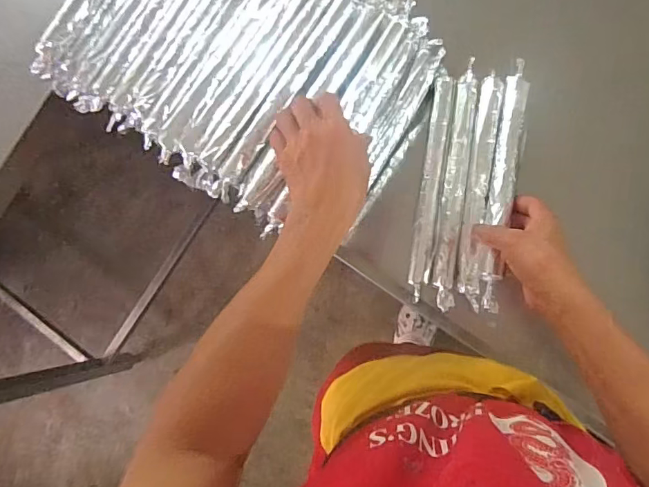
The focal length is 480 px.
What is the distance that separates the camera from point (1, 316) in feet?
5.13

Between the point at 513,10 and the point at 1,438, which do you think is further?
the point at 1,438

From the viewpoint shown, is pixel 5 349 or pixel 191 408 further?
pixel 5 349

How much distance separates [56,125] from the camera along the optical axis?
56.84 inches

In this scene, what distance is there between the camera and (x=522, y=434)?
339mm

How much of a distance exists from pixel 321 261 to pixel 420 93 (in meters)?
0.27

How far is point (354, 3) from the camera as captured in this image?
550 mm

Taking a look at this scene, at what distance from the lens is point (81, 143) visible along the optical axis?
4.917ft

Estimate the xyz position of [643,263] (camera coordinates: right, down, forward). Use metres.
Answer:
(0.534, 0.034, 0.759)

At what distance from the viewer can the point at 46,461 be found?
1516 millimetres

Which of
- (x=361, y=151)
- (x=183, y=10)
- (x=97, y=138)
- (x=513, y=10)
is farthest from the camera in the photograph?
(x=97, y=138)

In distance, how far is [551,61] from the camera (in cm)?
82.2

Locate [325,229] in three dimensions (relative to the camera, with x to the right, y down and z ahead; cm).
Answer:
(0.2, -1.3, 45.0)

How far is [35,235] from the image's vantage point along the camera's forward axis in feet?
4.96

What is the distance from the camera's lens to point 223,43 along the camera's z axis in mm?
573

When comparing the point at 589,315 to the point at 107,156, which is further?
the point at 107,156

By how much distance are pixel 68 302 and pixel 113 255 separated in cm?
19.1

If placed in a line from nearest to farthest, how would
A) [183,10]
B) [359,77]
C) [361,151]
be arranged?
[361,151], [359,77], [183,10]

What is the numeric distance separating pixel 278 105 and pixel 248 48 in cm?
8.2

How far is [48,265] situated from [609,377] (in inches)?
61.44

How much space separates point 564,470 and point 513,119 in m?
0.39

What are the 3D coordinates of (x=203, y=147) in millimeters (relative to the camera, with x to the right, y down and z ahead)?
(-136, -109, 561)

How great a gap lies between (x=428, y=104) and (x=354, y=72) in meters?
0.12
